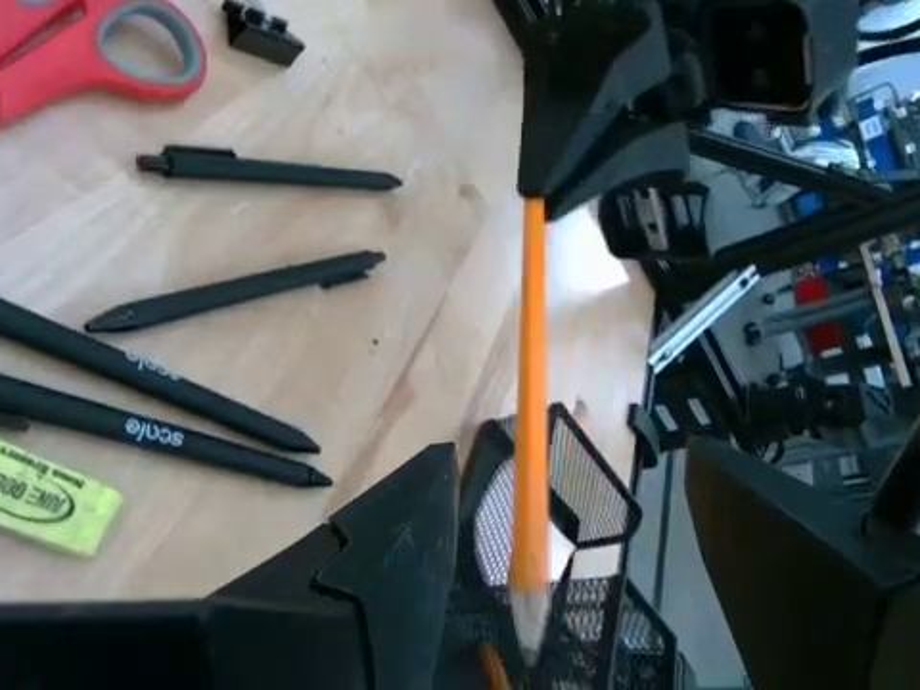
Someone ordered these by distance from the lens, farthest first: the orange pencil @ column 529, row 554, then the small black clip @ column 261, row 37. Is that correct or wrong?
Wrong.

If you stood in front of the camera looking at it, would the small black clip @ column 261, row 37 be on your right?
Yes.

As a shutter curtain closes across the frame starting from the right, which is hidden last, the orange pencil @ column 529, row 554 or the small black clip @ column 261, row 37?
The small black clip.

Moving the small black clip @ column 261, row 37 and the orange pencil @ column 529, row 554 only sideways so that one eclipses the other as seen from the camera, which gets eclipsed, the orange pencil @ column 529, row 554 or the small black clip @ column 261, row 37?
The small black clip.

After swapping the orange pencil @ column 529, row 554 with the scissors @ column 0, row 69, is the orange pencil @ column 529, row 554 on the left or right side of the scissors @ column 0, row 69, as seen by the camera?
Left.

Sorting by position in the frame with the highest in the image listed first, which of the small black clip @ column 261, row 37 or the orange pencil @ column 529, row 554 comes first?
The small black clip.

